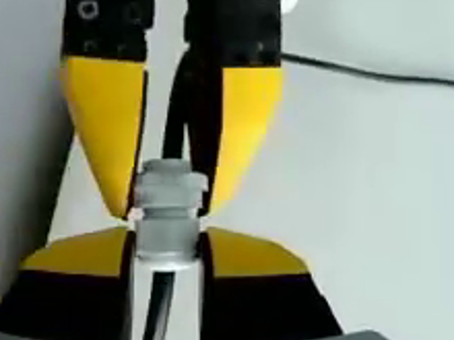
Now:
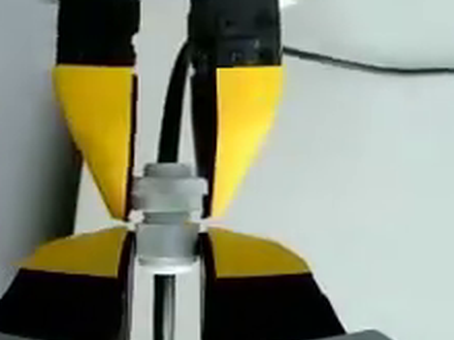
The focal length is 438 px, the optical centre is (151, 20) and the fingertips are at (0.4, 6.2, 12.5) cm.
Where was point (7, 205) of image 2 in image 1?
out of view
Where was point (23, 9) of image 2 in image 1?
out of view
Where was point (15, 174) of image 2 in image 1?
[6, 158]
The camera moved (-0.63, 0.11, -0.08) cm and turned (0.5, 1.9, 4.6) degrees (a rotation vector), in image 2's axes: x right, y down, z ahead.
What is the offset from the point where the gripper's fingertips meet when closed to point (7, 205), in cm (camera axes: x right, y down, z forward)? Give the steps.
Match in image 1: out of view, so can't triangulate
Depth by eye ≈ 26.0 cm
Right of the camera ≈ -9.5 cm
Down from the camera ≈ 12.2 cm
From the fingertips = (right, down, depth) − fingertips = (-9.5, 12.2, 26.0) − (0.4, 6.2, 12.5) = (-9.9, 6.0, 13.5) cm
Between the fingers? no
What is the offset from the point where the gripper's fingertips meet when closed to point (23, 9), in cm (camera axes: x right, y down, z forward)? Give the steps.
Match in image 1: out of view, so can't triangulate
Depth by eye ≈ 30.2 cm
Right of the camera ≈ -9.1 cm
Down from the camera ≈ -0.8 cm
From the fingertips = (right, down, depth) − fingertips = (-9.1, -0.8, 30.2) − (0.4, 6.2, 12.5) = (-9.5, -7.0, 17.7) cm
Between the fingers? no
